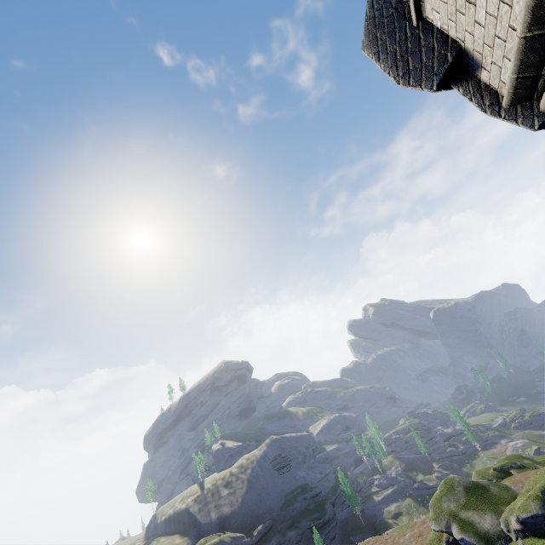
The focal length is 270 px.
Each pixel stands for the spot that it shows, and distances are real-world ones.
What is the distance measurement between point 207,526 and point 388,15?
363ft

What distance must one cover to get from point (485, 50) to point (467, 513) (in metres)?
40.9

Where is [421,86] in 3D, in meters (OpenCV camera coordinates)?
(2.17, -2.72, 3.99)

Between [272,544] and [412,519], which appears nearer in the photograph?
[272,544]

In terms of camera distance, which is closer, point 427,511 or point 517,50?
point 517,50

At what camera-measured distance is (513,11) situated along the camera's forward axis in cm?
246

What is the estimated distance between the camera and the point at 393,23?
160 inches

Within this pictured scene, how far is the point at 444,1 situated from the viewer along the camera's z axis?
10.3ft

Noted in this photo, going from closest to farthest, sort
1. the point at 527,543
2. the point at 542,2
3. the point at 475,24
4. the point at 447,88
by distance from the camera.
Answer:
the point at 542,2 < the point at 475,24 < the point at 447,88 < the point at 527,543

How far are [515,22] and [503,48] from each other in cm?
37

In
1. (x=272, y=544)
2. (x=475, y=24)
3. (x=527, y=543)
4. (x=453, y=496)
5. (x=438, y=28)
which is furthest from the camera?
(x=272, y=544)

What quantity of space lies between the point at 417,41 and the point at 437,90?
75cm

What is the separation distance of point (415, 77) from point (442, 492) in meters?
42.5

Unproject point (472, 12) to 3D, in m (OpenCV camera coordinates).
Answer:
(2.12, -2.76, 2.89)

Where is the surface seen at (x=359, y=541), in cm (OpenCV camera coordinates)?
(2490, 7666, 7775)

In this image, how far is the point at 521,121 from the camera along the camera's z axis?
10.7ft

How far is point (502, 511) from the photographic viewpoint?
26.8 metres

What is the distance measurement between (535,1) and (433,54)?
170 cm

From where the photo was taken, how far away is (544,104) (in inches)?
117

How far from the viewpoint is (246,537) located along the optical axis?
7412 centimetres

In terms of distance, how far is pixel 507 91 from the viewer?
3.11 meters

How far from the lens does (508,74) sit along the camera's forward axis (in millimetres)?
2932

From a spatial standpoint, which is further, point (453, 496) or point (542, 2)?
point (453, 496)
